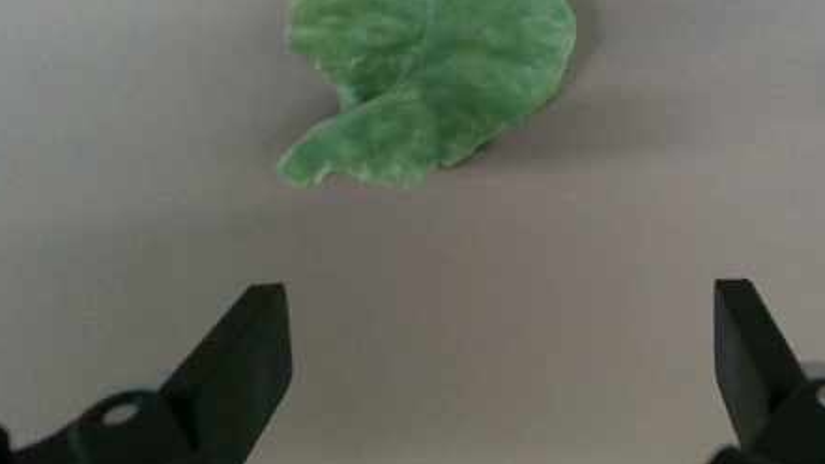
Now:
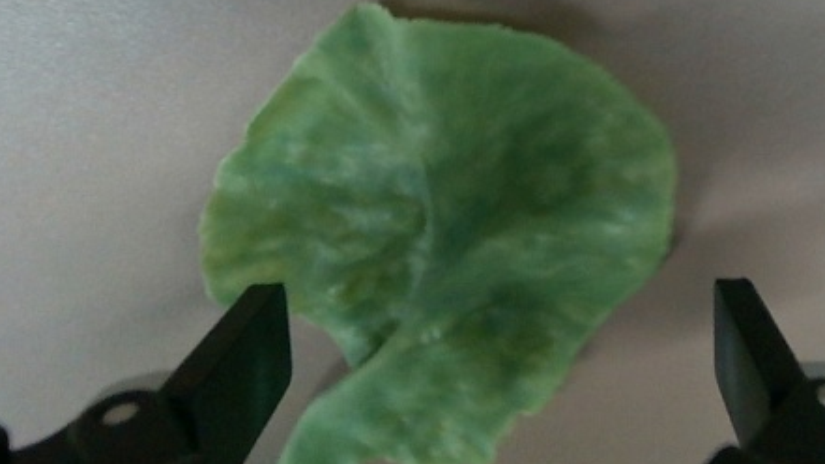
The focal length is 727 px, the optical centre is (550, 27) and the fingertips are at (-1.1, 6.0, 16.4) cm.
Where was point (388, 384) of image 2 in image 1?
[374, 117]
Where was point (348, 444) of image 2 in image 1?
[332, 153]
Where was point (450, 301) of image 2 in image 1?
[425, 82]
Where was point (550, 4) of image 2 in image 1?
out of view
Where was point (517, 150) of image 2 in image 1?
[490, 10]
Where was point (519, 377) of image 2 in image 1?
[447, 140]
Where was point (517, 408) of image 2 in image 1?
[440, 158]
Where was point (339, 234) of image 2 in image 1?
[372, 27]
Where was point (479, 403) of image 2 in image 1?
[421, 146]
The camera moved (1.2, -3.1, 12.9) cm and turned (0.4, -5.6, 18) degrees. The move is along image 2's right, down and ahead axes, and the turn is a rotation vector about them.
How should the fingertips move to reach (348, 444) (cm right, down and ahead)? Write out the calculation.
Match in image 1: (332, 153)
Lens distortion: small
With the camera's turn undone = (332, 153) rotated by (-0.4, 5.6, -18) degrees = (455, 205)
Disparity in y = 205 - 444 = -239 px
Pixels from centre = 205 - 27 = 178 px
Depth = (focal length * move down - pixels from centre * move ahead) / disparity = (727 * (-3.1) - 178 * 12.9) / (-239) = (-2253.7 - 2296.2) / (-239) = -4549.9 / (-239) = 19.0 cm
Right of the camera = (x - centre x) * depth / focal length = (348 - 550) * 19.0 / 727 = -5.3 cm
Down from the camera = (y - centre y) * depth / focal length = (444 - 27) * 19.0 / 727 = 10.9 cm
Offset = (right, down, depth) - fingertips = (-5.3, 10.9, 19.0) - (-1.1, 6.0, 16.4) = (-4.2, 4.9, 2.6) cm
Between the fingers? no
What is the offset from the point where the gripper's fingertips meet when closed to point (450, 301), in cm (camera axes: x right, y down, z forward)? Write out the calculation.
Match in image 1: (425, 82)
Lens distortion: small
With the camera's turn undone = (425, 82) rotated by (-0.4, 5.6, -18) degrees = (520, 111)
Disparity in y = 111 - 301 = -190 px
Pixels from centre = 111 - 27 = 84 px
Depth = (focal length * move down - pixels from centre * move ahead) / disparity = (727 * (-3.1) - 84 * 12.9) / (-190) = (-2253.7 - 1083.6) / (-190) = -3337.3 / (-190) = 17.6 cm
Right of the camera = (x - centre x) * depth / focal length = (450 - 550) * 17.6 / 727 = -2.4 cm
Down from the camera = (y - centre y) * depth / focal length = (301 - 27) * 17.6 / 727 = 6.6 cm
Offset = (right, down, depth) - fingertips = (-2.4, 6.6, 17.6) - (-1.1, 6.0, 16.4) = (-1.3, 0.6, 1.2) cm
Between the fingers? maybe
